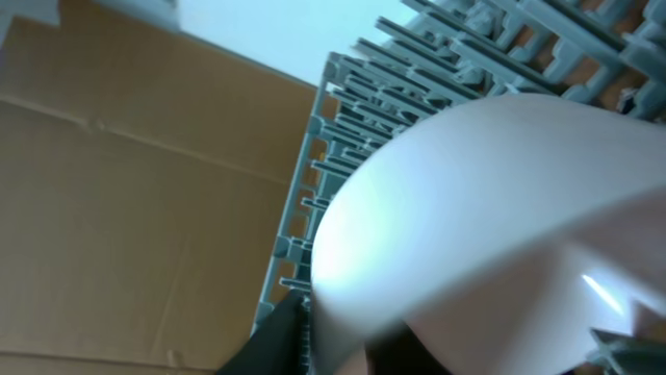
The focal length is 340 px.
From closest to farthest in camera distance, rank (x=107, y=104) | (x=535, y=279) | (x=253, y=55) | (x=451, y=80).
(x=535, y=279) < (x=451, y=80) < (x=107, y=104) < (x=253, y=55)

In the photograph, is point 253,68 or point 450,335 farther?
point 253,68

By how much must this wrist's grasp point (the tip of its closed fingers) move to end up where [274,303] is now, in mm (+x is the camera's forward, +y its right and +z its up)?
(379, -85, -129)

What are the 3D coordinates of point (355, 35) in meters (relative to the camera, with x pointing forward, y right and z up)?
(0.521, 0.031, 0.234)

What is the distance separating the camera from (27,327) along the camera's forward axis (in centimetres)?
52.8

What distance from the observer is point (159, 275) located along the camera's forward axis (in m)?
0.601

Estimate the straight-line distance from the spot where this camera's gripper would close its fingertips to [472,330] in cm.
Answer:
6.5

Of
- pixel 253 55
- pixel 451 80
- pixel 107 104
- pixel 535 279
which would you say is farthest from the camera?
pixel 253 55

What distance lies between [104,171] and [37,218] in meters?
0.119

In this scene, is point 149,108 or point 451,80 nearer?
point 451,80

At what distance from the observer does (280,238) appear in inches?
19.24

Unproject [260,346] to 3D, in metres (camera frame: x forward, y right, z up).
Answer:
(0.062, -0.014, -0.029)

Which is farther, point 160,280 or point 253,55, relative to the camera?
point 253,55

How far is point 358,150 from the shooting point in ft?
1.627

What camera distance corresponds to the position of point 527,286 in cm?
12.3

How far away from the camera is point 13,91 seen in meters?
0.538

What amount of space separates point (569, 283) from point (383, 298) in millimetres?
85

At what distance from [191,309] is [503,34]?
63.5 cm

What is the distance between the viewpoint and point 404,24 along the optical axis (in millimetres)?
464

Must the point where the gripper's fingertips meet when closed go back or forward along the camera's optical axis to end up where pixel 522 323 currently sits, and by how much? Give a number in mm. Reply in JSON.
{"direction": "forward", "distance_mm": 28}

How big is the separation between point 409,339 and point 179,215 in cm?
63.1

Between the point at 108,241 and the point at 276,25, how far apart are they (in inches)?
18.25

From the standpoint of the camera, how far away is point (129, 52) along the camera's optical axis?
0.604 m

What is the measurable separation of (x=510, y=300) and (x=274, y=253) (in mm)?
393

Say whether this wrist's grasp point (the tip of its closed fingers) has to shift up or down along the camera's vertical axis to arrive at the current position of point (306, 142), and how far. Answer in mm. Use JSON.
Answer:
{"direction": "up", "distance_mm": 102}

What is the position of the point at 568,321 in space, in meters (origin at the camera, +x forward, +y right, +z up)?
(0.115, 0.081, -0.046)

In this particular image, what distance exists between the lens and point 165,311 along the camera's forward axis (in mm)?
602
